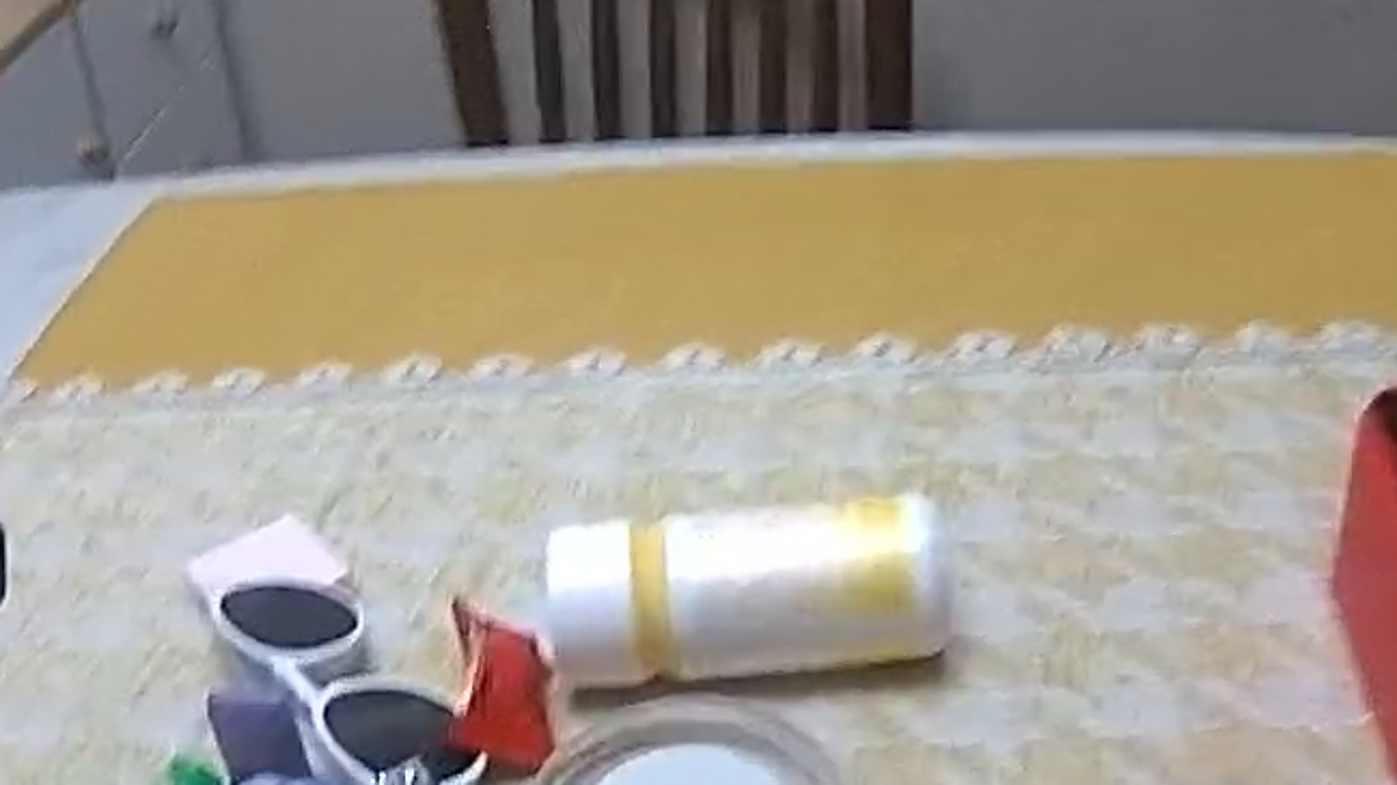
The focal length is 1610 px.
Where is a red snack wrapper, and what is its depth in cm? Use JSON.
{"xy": [509, 671], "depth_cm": 42.3}
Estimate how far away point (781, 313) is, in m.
0.609
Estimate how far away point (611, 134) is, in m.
1.388
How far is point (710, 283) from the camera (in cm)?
63.6
